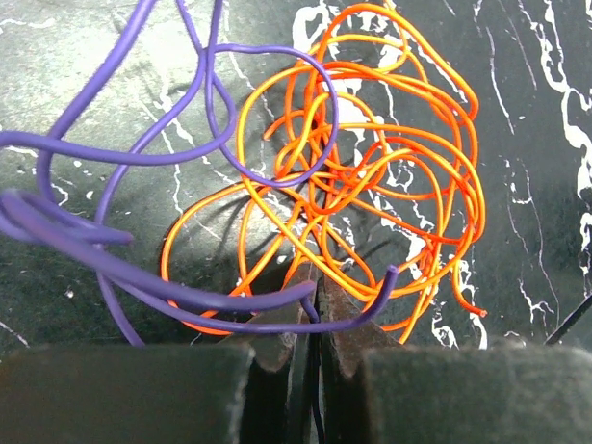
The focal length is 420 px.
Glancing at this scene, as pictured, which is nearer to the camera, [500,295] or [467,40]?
[467,40]

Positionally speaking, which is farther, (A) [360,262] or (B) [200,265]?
(A) [360,262]

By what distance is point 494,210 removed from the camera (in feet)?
0.679

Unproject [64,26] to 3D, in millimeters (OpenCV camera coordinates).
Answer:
(-63, -53, 117)

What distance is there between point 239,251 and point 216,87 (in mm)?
54

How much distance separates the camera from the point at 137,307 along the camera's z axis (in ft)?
0.436

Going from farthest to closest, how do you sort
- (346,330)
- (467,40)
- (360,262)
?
(467,40) → (360,262) → (346,330)

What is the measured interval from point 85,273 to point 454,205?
155mm

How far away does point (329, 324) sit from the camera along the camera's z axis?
0.294ft

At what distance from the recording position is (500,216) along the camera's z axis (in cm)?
21.0

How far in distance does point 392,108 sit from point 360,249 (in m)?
0.060

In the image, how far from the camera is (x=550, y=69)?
0.710 feet

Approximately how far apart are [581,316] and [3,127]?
316 mm

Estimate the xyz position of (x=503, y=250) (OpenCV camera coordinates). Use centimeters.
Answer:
(11.0, 1.5, 21.4)

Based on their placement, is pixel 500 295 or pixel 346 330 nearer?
pixel 346 330

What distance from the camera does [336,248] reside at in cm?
16.3

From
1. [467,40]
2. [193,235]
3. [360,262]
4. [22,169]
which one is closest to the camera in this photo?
[22,169]

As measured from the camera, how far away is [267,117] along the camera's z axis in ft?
0.479

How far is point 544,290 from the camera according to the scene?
0.236 metres

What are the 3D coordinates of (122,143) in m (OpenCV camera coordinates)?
(-0.051, -0.023, 0.126)

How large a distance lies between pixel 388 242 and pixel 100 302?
111 millimetres

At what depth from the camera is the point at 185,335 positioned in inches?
5.54

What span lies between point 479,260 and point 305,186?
110 mm
